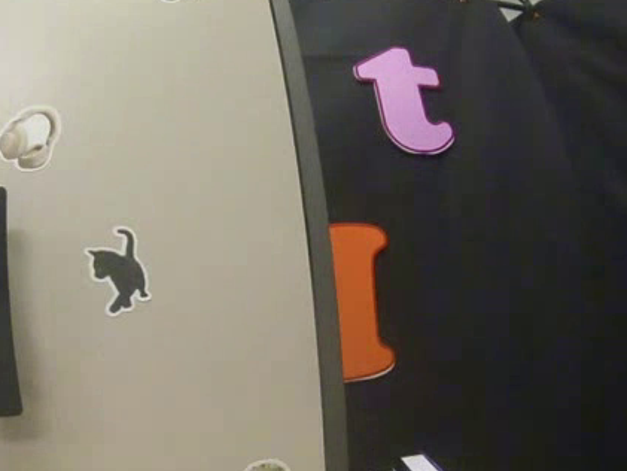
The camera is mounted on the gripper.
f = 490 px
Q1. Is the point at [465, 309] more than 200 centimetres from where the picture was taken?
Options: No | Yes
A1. No

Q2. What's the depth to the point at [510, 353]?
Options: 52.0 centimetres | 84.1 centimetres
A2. 84.1 centimetres

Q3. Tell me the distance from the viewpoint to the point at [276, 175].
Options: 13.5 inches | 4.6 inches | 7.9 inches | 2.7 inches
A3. 13.5 inches

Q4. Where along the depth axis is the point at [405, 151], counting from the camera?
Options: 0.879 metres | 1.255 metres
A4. 0.879 metres

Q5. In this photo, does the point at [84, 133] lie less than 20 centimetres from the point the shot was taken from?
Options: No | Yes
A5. No

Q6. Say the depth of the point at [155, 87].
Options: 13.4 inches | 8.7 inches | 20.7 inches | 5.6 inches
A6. 13.4 inches

